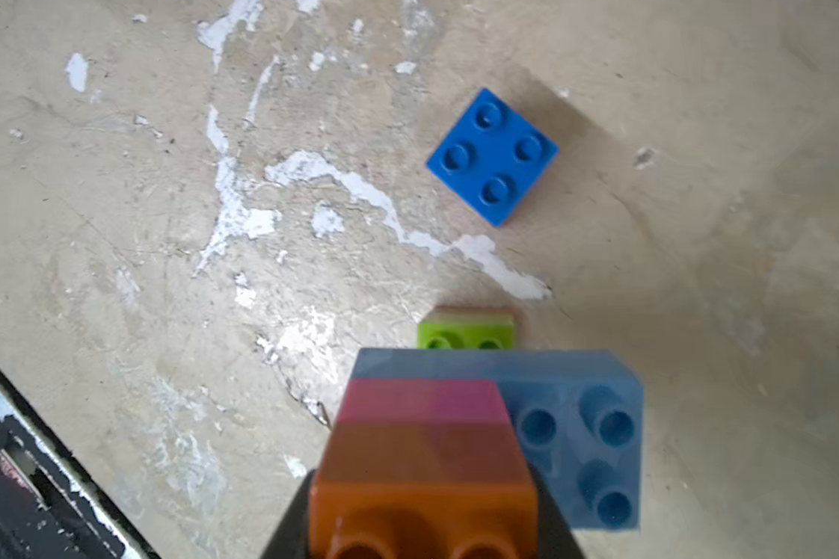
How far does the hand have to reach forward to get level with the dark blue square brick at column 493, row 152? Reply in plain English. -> The fingertips would draw level with the dark blue square brick at column 493, row 152 after a forward move of 9 centimetres.
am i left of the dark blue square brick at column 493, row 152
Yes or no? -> yes
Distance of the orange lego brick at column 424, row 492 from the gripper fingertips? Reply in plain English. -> The orange lego brick at column 424, row 492 is located 3 centimetres from the end effector's fingertips.
